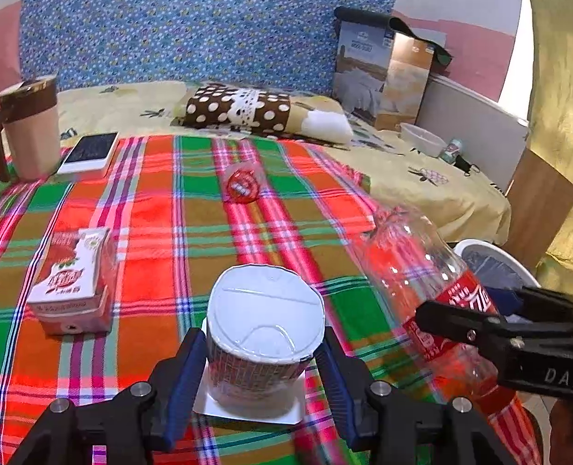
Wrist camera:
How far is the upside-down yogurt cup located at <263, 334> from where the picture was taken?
About 0.097 m from the camera.
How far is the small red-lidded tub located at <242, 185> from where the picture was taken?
About 0.296 m from the camera.
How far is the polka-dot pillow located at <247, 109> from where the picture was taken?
About 0.709 m from the camera.
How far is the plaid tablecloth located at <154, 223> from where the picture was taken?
About 0.242 m from the camera.
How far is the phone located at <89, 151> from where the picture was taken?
About 0.319 m from the camera.
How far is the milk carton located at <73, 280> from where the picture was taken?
About 0.134 m from the camera.
